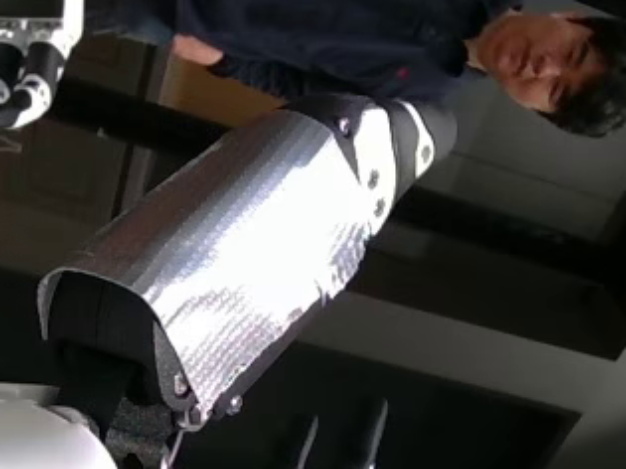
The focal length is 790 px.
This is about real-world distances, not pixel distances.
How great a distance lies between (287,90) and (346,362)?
5.134 feet

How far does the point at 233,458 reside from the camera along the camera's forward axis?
298.7cm

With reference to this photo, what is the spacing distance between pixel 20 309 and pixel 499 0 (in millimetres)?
1848

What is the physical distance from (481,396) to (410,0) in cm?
192.8

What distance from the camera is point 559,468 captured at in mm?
3049

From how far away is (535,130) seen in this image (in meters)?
2.633

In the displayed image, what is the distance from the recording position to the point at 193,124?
839 millimetres

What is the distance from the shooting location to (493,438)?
118.03 inches

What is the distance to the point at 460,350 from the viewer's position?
2680mm

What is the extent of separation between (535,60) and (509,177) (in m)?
1.552

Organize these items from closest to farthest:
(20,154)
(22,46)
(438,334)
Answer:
1. (22,46)
2. (20,154)
3. (438,334)

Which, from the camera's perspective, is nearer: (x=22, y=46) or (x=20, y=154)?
(x=22, y=46)

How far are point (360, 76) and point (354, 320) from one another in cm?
136.6

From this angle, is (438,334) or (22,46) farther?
(438,334)

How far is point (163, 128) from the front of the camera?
0.830 m

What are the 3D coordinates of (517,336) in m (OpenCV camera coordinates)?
(0.698, 0.352, 2.666)

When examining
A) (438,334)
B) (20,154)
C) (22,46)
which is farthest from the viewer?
(438,334)

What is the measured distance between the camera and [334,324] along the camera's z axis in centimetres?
258.8

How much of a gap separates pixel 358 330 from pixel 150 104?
1.857m

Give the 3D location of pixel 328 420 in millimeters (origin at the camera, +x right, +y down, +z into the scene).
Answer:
(59, 706, 2924)

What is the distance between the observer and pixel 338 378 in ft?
9.238

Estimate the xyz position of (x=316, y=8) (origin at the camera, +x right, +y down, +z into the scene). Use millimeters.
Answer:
(5, -356, 1267)
